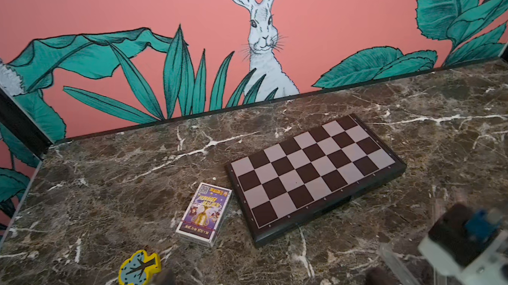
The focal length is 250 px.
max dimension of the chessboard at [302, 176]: 27.6 centimeters
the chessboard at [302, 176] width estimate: 14.5 centimeters
